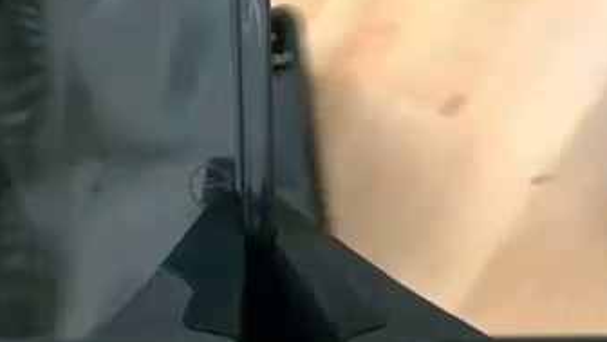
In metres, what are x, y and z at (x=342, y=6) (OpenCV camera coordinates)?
(0.021, -0.091, 0.326)

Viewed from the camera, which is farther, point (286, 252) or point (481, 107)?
point (481, 107)

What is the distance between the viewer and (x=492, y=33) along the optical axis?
300 millimetres

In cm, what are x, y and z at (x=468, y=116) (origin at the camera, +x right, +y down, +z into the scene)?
(7.9, -2.7, 30.1)

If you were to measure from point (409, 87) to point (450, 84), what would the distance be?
0.065ft

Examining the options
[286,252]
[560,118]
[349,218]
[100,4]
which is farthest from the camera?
[349,218]

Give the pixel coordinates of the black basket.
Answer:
(250,156)

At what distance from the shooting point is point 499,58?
0.979 feet

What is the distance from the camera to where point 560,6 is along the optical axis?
0.291 meters

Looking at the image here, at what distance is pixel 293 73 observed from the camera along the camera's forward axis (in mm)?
275

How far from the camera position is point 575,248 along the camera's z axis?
28.3cm

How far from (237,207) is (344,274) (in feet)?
0.093

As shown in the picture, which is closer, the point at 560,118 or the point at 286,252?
the point at 286,252

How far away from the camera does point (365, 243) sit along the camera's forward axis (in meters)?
0.312

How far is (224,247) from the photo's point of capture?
80 mm

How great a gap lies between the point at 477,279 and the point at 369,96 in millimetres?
102

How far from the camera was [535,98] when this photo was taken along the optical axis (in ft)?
0.958

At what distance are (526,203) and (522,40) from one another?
0.077 metres
